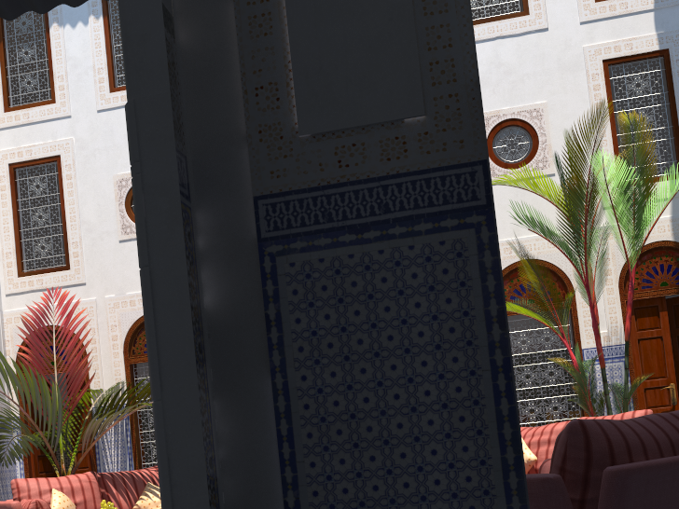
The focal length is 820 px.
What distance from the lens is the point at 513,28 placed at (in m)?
6.58

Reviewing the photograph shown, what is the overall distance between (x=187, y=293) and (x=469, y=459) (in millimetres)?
613

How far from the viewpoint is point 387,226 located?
1646 millimetres

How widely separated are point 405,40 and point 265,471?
0.90m

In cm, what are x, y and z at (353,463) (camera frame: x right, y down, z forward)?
(3, 41, 156)

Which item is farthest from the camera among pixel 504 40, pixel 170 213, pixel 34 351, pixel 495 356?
pixel 504 40

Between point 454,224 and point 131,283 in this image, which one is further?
point 131,283

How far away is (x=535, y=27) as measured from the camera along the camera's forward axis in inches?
258

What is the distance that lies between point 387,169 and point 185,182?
414mm

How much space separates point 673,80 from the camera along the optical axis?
6260 millimetres

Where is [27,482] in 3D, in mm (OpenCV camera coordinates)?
(-2013, 1456, 5133)

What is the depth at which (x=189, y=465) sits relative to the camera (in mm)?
1330

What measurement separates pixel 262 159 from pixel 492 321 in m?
0.57

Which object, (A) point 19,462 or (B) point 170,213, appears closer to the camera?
(B) point 170,213

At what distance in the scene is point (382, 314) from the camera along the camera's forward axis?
1.61 metres

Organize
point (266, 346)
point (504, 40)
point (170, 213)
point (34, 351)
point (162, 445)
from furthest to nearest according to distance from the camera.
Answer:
point (504, 40) → point (34, 351) → point (266, 346) → point (170, 213) → point (162, 445)

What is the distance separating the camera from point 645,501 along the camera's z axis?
2.04 meters

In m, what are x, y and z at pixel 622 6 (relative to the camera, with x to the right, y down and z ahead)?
(2.11, -1.82, 6.45)

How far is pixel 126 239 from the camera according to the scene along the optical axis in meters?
6.84

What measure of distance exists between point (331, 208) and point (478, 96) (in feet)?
1.18

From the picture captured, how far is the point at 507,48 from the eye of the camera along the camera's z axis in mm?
6556

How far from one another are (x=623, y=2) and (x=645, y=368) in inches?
108
